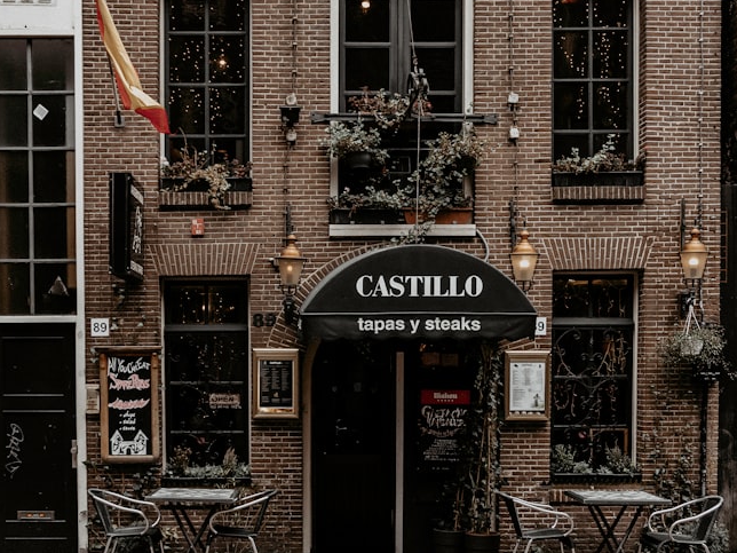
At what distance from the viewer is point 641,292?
11782 millimetres

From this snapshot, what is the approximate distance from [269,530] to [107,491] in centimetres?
182

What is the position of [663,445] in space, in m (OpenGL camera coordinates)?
(3.38, -1.94, -11.67)

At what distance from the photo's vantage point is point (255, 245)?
38.6ft

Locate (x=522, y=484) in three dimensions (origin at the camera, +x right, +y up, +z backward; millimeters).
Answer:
(1740, -2354, -11602)

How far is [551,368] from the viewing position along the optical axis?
462 inches

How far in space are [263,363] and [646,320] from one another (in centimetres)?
438

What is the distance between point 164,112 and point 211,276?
6.95 ft

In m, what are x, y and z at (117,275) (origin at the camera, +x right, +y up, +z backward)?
(-2.59, 0.01, -10.90)

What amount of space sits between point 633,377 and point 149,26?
6.82 m

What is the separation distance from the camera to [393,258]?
10528 mm

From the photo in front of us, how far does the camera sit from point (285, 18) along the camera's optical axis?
11.8 m

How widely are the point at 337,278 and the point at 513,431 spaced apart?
9.33 feet

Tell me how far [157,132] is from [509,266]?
426 centimetres

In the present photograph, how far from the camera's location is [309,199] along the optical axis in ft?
38.7

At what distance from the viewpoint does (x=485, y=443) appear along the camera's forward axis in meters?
11.5

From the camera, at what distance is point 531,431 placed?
11.6 m

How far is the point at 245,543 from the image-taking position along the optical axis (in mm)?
11507
